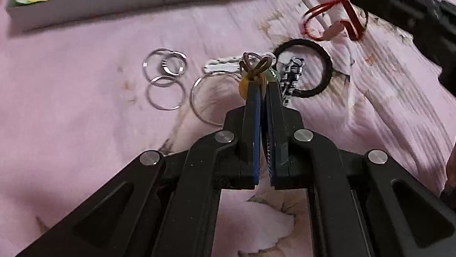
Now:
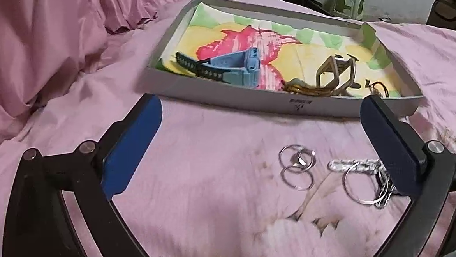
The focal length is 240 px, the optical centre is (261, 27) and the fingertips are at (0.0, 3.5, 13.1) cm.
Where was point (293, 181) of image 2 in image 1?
[160, 99]
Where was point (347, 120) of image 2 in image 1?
[231, 1]
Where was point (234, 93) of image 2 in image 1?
[89, 1]
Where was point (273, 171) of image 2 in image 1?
[136, 92]
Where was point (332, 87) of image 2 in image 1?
out of view
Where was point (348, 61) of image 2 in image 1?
out of view
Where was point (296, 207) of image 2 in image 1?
[166, 135]
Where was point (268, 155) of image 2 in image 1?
[131, 70]
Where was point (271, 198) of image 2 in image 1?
[136, 128]
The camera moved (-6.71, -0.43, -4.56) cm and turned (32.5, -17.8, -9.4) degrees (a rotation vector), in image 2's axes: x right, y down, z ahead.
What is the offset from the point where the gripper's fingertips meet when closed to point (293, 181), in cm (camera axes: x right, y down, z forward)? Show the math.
Same point in image 1: (160, 99)
Lens distortion: too large to triangulate
Depth ≈ 16.6 cm
Right of the camera ≈ 2.6 cm
Down from the camera ≈ 12.5 cm
From the fingertips = (right, down, depth) - fingertips = (2.6, 12.5, 16.6) - (0.0, 3.5, 13.1) = (2.6, 9.0, 3.5) cm
If I closed now, would that point be between the fingertips? no
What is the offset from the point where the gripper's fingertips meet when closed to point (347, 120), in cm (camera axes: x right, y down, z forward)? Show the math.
Same point in image 1: (231, 1)
Lens distortion: too large to triangulate
Depth ≈ 25.6 cm
Right of the camera ≈ 10.2 cm
Down from the camera ≈ 11.0 cm
From the fingertips = (right, down, depth) - fingertips = (10.2, 11.0, 25.6) - (0.0, 3.5, 13.1) = (10.2, 7.5, 12.5) cm
If I closed now, would that point be between the fingertips? no
